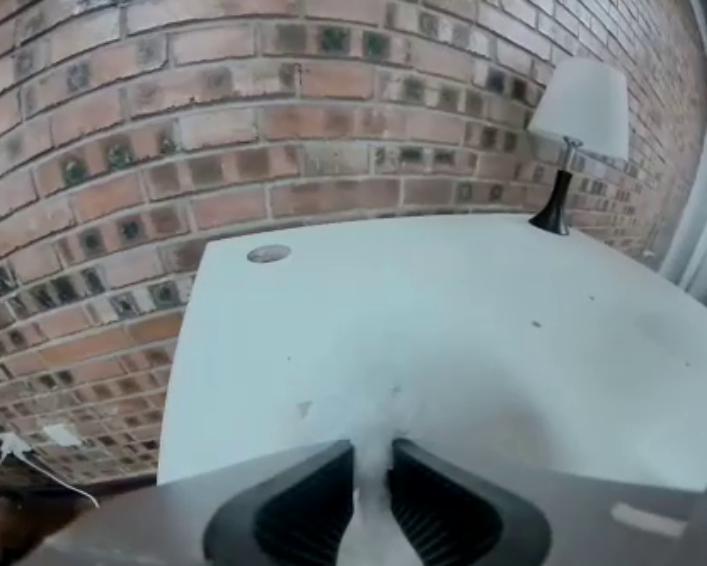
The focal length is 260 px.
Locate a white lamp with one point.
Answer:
[580,123]

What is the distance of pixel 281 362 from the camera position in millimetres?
179

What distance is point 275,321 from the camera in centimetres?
22.0

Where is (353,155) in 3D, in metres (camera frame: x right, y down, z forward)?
(-0.001, -0.211, 0.411)

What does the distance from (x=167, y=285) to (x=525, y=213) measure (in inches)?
32.11

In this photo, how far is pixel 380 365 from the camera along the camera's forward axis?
177 mm

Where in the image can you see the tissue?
(368, 508)

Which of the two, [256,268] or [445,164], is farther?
[445,164]

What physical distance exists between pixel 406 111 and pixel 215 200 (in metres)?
0.342

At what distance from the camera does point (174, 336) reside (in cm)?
43.8

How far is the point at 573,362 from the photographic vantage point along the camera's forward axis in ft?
0.555

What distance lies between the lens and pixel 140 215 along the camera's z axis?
0.331 metres

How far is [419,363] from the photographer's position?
0.177 metres

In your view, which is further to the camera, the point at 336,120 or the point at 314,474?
the point at 336,120

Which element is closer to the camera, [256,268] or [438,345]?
[438,345]

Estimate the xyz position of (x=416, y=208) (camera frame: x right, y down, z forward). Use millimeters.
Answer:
(124, -149, 501)

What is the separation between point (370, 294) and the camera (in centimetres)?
25.7

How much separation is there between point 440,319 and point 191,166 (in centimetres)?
38.9

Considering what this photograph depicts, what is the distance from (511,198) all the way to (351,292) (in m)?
0.552

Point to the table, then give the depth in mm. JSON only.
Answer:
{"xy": [493, 326], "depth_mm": 213}
